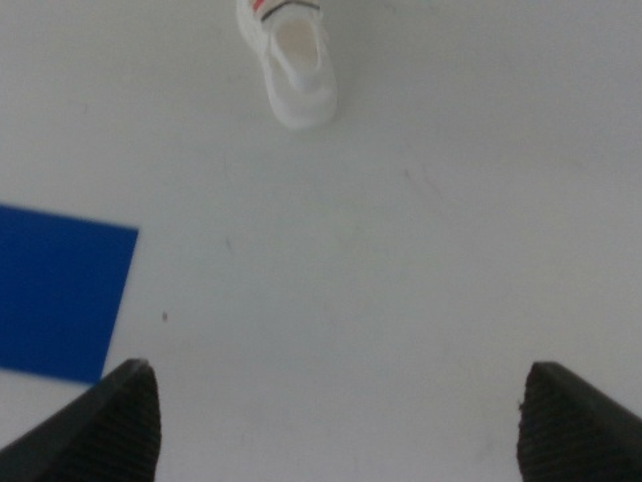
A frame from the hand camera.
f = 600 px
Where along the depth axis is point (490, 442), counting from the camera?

About 14.8 in

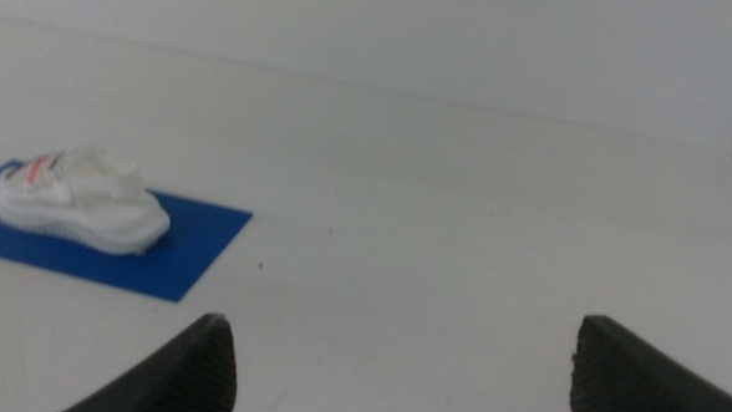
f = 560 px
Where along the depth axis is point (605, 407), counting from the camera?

About 4.1 in

